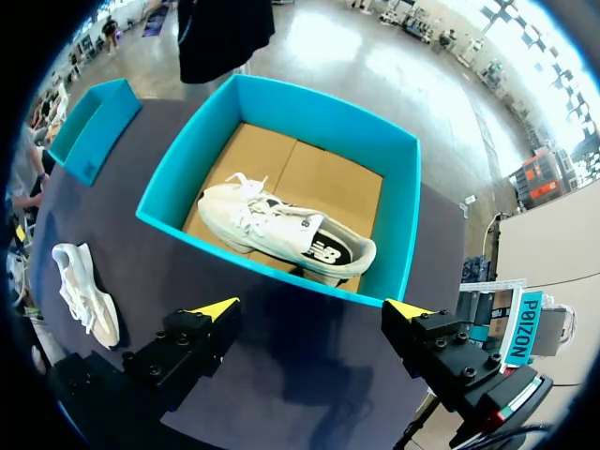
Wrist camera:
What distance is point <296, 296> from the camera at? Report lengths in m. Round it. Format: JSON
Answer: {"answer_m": 0.34}
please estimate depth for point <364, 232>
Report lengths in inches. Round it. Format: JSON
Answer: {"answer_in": 15}
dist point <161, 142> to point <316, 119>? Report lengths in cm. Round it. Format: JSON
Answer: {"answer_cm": 38}
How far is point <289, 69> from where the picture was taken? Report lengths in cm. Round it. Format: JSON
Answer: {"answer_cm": 153}
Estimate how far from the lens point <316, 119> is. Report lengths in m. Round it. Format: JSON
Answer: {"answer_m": 0.34}
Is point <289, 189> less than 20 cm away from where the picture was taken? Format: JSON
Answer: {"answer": false}
